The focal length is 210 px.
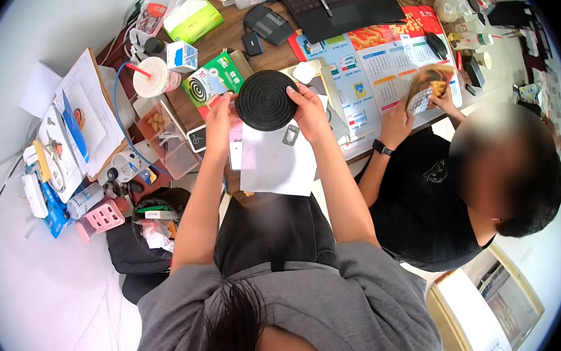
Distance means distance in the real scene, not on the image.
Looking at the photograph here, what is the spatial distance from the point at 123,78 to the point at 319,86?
2.081ft

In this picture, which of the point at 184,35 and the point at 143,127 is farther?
the point at 143,127

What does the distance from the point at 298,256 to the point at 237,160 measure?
29.8cm

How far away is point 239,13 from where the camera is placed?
0.41 meters

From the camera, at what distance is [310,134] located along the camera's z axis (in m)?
0.39

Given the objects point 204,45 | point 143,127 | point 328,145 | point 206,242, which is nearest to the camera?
point 206,242

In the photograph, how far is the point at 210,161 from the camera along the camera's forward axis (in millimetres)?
339

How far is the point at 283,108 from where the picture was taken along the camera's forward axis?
0.39 metres

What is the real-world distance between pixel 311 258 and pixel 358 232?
13.8 cm

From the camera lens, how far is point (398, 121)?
1.461 ft

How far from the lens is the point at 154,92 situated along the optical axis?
0.36 m

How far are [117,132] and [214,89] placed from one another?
274 millimetres

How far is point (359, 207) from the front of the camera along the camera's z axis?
0.36 m

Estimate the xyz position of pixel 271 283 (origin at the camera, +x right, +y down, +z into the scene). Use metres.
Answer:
(-0.012, 0.152, 0.261)

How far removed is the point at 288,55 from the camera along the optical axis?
0.47 meters

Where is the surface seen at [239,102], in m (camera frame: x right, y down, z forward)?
(-0.075, -0.137, 0.363)

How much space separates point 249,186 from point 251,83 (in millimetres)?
311

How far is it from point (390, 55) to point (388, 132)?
0.25 meters

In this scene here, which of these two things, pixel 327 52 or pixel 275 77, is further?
pixel 327 52

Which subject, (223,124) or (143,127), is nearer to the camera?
(223,124)

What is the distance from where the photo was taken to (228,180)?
1.926ft

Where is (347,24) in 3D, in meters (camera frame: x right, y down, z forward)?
(0.189, -0.410, 0.423)

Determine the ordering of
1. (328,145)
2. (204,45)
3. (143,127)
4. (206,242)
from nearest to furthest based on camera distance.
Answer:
(206,242) < (328,145) < (204,45) < (143,127)
